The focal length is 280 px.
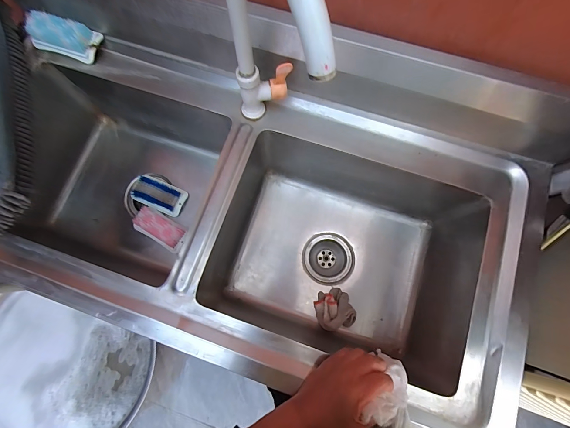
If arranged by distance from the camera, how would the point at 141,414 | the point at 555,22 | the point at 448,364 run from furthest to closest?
1. the point at 141,414
2. the point at 448,364
3. the point at 555,22

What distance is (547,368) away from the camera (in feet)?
1.43

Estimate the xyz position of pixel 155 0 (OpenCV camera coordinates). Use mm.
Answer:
(-195, -321, 413)

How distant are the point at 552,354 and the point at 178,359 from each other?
1.20 meters

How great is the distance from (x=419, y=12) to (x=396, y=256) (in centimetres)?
45.5

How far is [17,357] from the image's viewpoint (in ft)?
3.53

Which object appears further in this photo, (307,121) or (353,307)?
(353,307)

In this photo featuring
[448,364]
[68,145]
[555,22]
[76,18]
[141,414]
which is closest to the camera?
[555,22]

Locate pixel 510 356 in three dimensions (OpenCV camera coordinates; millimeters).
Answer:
(316, 200, 399)

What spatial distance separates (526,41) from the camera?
0.35 meters

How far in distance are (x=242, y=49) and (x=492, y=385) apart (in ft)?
1.86

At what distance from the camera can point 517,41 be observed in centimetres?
35.0

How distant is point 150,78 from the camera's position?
517mm

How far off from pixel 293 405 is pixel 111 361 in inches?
38.14

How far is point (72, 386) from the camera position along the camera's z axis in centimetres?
100.4

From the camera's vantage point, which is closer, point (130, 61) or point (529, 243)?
point (529, 243)

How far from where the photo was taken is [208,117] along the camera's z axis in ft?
1.77

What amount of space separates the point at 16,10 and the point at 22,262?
19.03 inches

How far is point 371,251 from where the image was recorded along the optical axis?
641 millimetres

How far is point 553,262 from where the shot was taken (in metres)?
0.45

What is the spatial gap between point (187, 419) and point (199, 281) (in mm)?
1007

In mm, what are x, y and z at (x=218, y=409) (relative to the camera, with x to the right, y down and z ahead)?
(-266, 777, 1111)
